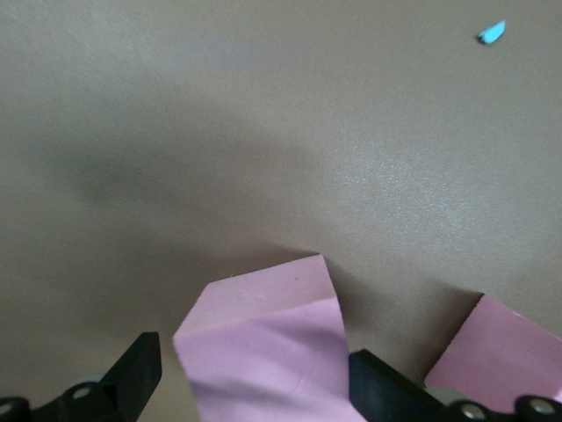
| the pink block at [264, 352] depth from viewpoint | 12 cm |
